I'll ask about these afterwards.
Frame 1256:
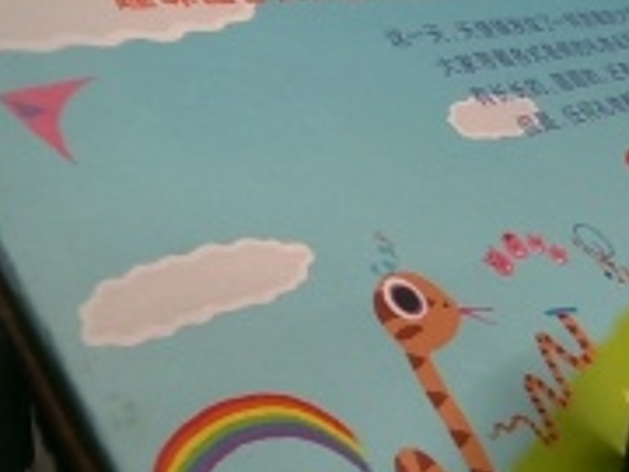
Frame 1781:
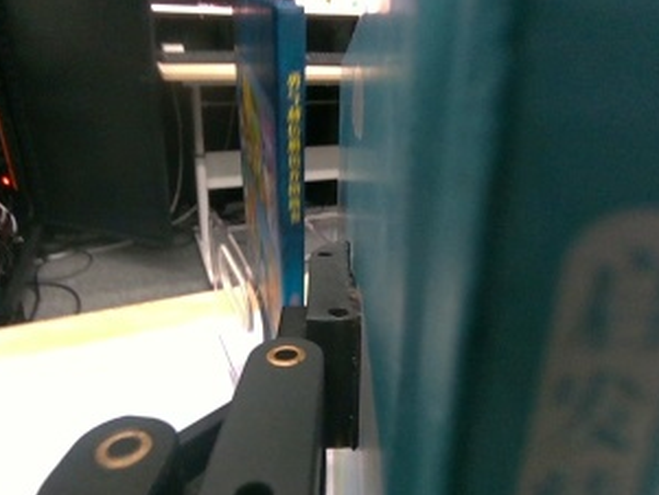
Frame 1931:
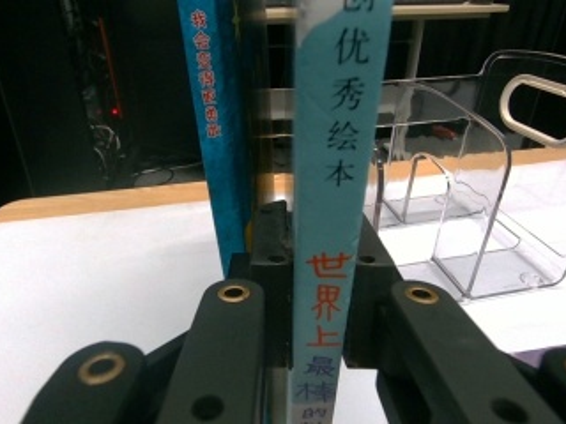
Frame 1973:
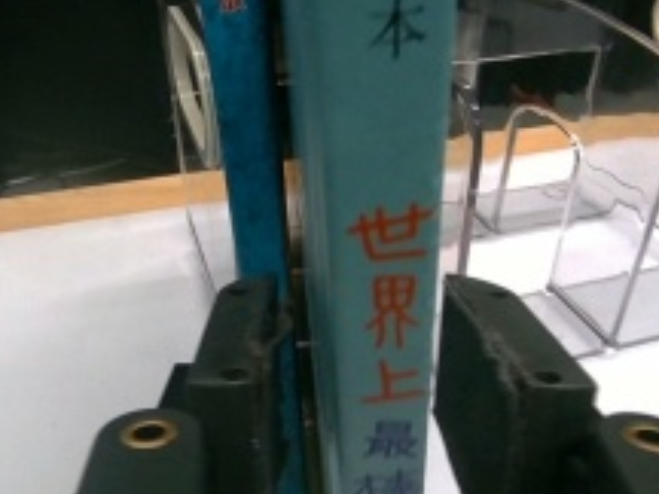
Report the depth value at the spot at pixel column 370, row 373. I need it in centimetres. ~7.9 centimeters
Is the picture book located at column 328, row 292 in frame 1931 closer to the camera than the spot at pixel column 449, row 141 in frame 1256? yes
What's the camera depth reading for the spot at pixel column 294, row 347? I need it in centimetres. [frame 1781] ~8.1 centimeters
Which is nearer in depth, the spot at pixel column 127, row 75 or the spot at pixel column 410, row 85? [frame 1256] the spot at pixel column 127, row 75
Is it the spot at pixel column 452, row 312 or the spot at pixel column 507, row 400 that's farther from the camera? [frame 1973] the spot at pixel column 452, row 312
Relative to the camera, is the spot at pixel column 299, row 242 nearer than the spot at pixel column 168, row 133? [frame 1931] yes
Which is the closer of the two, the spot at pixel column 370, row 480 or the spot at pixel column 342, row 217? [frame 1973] the spot at pixel column 342, row 217
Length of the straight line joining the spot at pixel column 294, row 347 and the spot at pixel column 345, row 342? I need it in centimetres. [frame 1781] ~1.5 centimeters
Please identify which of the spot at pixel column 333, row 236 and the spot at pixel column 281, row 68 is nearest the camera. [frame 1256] the spot at pixel column 333, row 236
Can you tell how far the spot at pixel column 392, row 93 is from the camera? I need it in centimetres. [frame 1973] ~6.2 centimeters
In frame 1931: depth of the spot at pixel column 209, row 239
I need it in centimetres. ~47.4 centimeters
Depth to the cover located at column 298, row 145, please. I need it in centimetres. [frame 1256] ~11.4 centimeters
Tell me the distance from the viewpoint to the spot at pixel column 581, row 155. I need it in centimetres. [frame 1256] ~15.7 centimeters
